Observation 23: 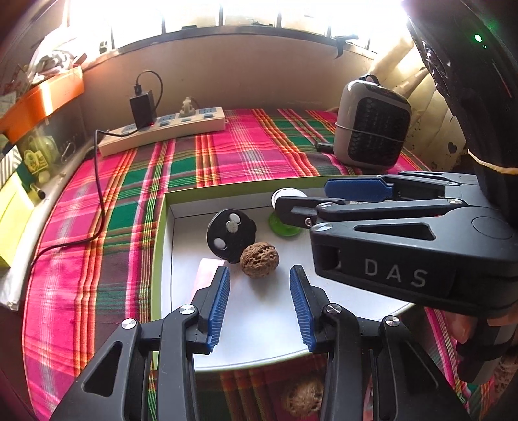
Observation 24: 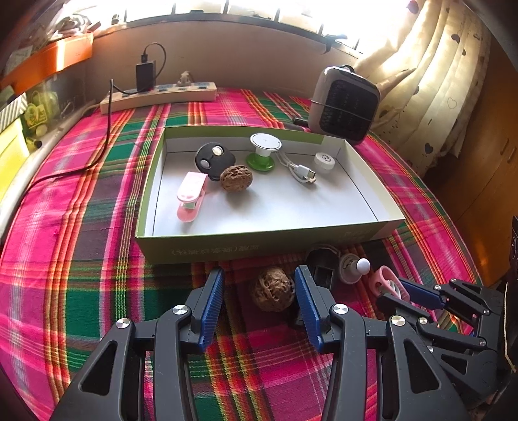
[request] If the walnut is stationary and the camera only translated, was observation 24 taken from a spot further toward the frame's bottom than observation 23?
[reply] Yes
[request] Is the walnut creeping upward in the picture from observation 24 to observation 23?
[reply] No
